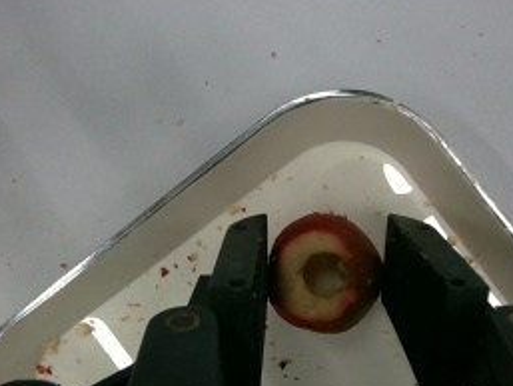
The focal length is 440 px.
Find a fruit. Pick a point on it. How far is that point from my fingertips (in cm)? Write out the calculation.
Where the fingertips would meet: at (322, 244), depth ≈ 11.2 cm
Fruit: at (322, 257), depth ≈ 8.5 cm
Ahead = object depth − fingertip depth = 8.5 − 11.2 = -2.7 cm
Right of the fingertips ≈ -0.2 cm
Down from the fingertips ≈ 0.1 cm
Straight-line distance = √(ahead² + right² + down²) = √((-2.7)² + (-0.2)² + 0.1²) = 2.7 cm
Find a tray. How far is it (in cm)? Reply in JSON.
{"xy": [340, 155], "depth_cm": 12.1}
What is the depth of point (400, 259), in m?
0.088
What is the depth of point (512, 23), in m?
0.117
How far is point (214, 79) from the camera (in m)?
0.131
